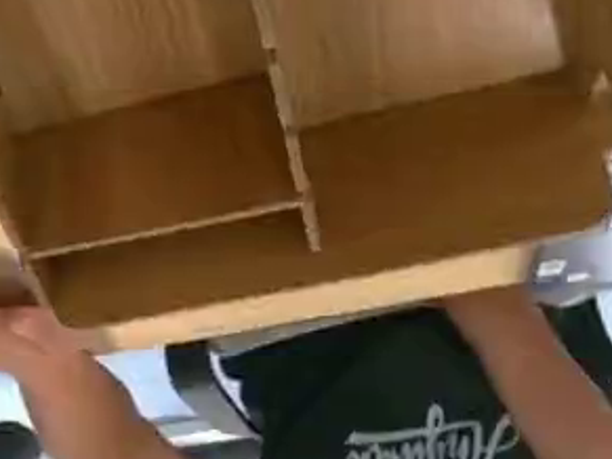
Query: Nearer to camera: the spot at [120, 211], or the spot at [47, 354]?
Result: The spot at [120, 211]
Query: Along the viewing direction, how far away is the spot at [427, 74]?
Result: 34 centimeters
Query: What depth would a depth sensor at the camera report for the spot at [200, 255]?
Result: 33 centimeters
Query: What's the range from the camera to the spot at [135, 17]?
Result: 31 centimeters
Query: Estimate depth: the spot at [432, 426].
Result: 94 centimeters
